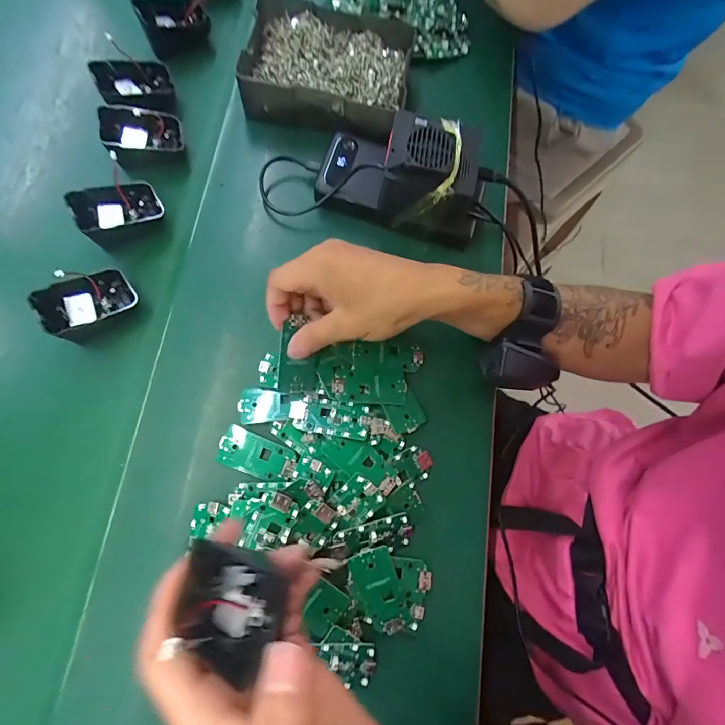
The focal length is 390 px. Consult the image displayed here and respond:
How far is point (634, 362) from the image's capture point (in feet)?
1.100

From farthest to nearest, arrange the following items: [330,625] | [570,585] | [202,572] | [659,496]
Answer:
[570,585], [659,496], [330,625], [202,572]

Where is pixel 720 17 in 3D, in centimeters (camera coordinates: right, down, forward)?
(43.6, -42.0, 48.1)

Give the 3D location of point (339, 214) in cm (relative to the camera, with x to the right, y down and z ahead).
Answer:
(-2.2, -14.3, 38.2)

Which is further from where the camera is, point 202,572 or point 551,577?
point 551,577

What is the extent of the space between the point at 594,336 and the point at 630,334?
0.095ft

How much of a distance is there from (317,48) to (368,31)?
0.059 metres

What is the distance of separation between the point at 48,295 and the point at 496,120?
56.1 centimetres

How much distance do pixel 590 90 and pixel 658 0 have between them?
0.127m

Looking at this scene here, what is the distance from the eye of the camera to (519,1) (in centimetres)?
43.4

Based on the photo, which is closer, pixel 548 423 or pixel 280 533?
pixel 280 533

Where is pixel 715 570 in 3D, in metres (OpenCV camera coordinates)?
(0.249, 0.147, 0.279)

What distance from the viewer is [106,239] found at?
36.0 centimetres

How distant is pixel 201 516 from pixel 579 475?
0.370 metres

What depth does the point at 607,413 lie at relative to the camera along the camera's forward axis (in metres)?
0.540

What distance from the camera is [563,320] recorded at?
316mm

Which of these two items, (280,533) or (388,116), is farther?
(388,116)

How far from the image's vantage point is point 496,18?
0.424m

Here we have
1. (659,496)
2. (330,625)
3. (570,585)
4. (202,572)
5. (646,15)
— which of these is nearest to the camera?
(202,572)

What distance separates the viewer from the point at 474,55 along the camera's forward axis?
0.461 meters

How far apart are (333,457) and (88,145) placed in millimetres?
385

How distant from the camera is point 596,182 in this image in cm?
75.4

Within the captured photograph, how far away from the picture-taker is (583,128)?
58.2 centimetres
